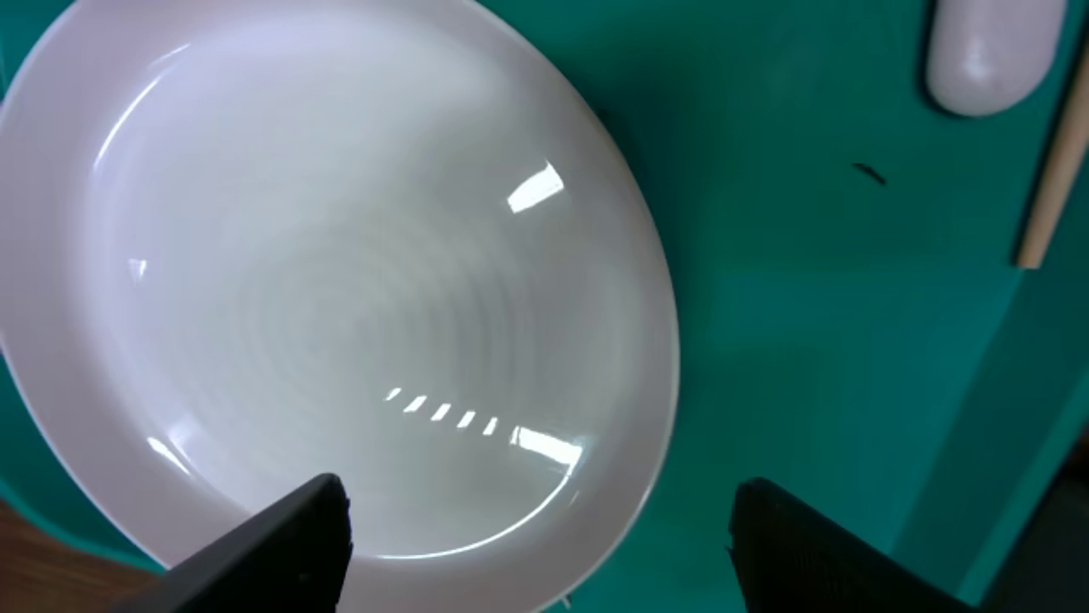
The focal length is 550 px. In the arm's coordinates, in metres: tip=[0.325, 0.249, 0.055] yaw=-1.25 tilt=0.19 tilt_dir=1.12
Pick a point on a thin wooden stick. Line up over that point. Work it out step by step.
Thin wooden stick: pixel (1033, 246)
Where the gripper would land: (571, 370)
Offset right in the picture ≈ 0.105 m
Offset up in the picture ≈ 0.037 m
Picture right, in the arm's axes = (cos(yaw), sin(yaw)) = (cos(-1.25), sin(-1.25)) = (0.315, -0.949)
Picture up, in the arm's axes = (-sin(yaw), cos(yaw)) = (0.949, 0.315)
Move = offset right · picture right + offset up · picture up = 0.105 · (0.315, -0.949) + 0.037 · (0.949, 0.315) = (0.068, -0.088) m
Goal = tip + move = (0.325, 0.249) + (0.068, -0.088) = (0.393, 0.161) m
Length of the move = √(0.068² + (-0.088)²) = 0.111 m
Lined up already (within 0.02 m)? 0.111 ≥ 0.02, so no
